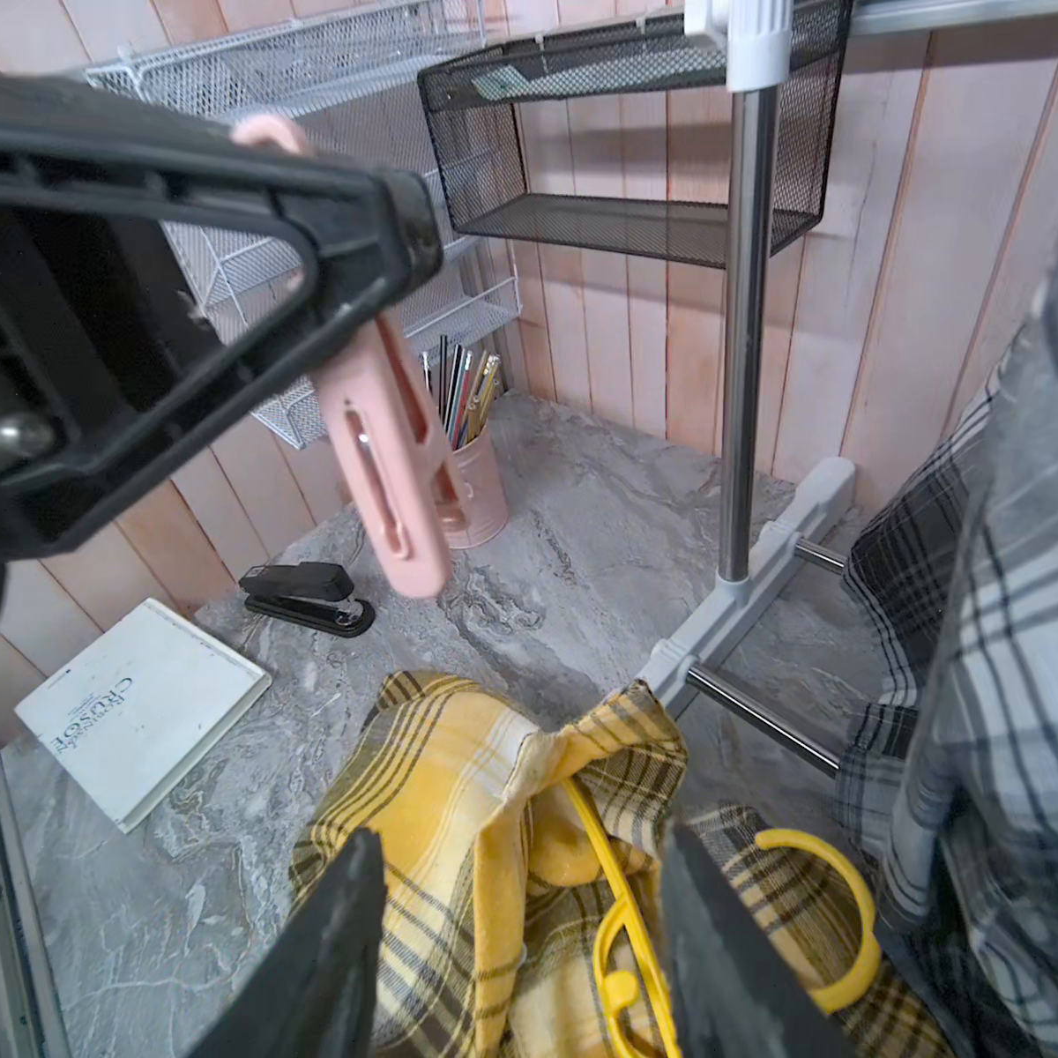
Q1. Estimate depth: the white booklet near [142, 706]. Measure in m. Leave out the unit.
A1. 0.55

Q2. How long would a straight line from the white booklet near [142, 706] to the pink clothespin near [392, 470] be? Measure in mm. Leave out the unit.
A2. 583

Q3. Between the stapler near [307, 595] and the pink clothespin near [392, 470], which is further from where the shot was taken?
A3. stapler

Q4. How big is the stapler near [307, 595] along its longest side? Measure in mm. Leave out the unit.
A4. 147

